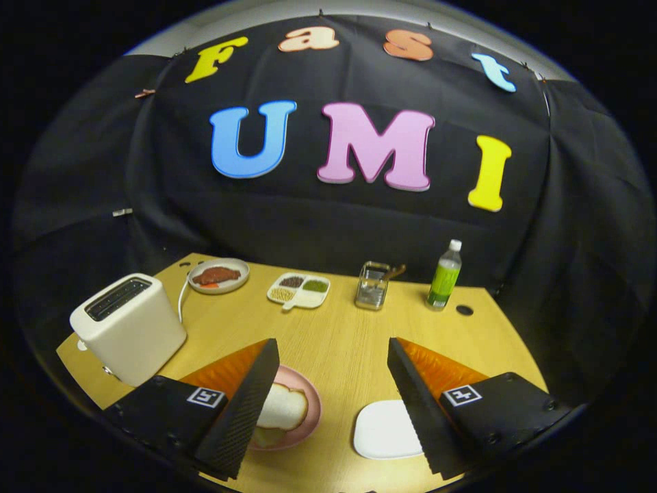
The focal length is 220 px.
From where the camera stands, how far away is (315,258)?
762 millimetres

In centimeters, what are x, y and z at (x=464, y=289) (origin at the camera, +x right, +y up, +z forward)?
(44.1, -15.9, 62.2)

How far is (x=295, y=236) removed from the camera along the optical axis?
0.744m

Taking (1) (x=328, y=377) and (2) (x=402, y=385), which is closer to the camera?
(2) (x=402, y=385)

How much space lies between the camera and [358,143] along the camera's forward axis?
59.1cm

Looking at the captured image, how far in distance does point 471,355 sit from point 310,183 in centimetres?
67.9

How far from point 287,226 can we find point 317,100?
1.611 feet

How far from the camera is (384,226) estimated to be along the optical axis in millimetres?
680

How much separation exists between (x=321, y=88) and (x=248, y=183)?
435 mm

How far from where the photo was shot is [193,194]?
0.747 metres

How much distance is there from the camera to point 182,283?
2.000ft

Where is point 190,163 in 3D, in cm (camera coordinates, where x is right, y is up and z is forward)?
(-53.8, 37.6, 69.8)

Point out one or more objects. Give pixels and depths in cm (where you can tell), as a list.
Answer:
- cream toaster (129, 325)
- pink plate (315, 400): 26.3 cm
- green bottle (444, 277): 49.3 cm
- divided dish (298, 289): 59.7 cm
- worktop (338, 322): 48.9 cm
- glass container (372, 285)

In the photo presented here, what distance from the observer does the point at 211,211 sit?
0.763 metres

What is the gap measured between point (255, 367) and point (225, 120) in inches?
33.48

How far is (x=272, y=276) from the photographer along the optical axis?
70.0 centimetres

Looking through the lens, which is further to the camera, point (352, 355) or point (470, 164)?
point (470, 164)

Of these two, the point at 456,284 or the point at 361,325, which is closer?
the point at 361,325
